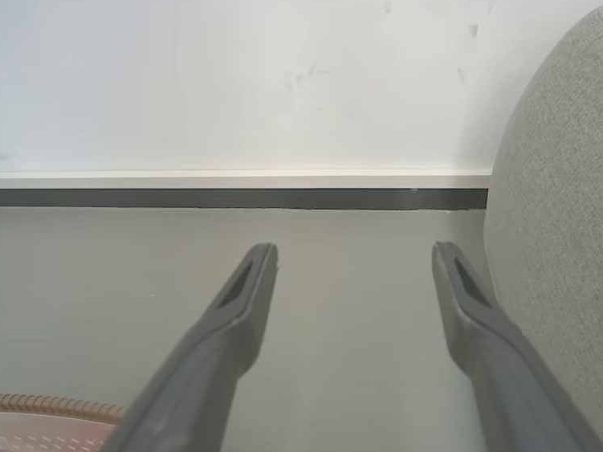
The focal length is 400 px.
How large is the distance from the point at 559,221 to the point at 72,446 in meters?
0.39

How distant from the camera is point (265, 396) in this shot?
41.5 cm

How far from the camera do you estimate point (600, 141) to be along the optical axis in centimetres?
18.1

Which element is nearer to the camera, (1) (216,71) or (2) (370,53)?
(2) (370,53)

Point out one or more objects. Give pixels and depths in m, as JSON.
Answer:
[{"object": "dark baseboard", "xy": [175, 198], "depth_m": 0.641}]

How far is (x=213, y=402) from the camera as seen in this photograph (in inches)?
2.94

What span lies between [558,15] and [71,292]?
67.4 centimetres

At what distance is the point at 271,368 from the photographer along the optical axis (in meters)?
0.43

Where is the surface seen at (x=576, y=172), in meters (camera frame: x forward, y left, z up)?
(0.195, -0.151, 0.031)

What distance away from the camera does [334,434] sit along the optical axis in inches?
14.56

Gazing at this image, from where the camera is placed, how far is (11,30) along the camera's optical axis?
1.691ft

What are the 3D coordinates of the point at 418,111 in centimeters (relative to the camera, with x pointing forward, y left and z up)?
(45.3, -13.9, 13.6)

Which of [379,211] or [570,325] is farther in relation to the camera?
[379,211]

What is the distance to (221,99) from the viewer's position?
50.9 centimetres

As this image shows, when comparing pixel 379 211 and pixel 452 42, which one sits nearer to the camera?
pixel 452 42

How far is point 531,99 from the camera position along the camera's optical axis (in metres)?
0.27

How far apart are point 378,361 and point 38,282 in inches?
19.52

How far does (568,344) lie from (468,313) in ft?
0.46
